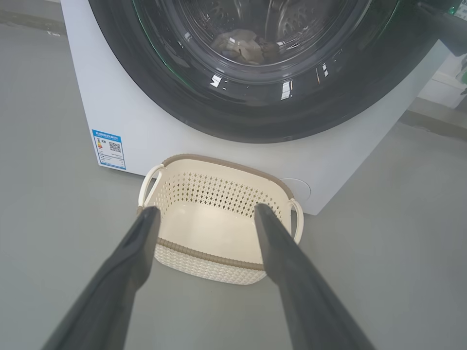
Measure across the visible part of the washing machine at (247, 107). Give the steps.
Physical span ≈ 56.9 cm
Opposite edges: (84, 107), (406, 107)
Span in the image = 406 - 84 = 322 px
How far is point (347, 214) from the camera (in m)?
0.635
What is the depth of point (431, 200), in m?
0.741
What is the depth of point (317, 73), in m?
0.344
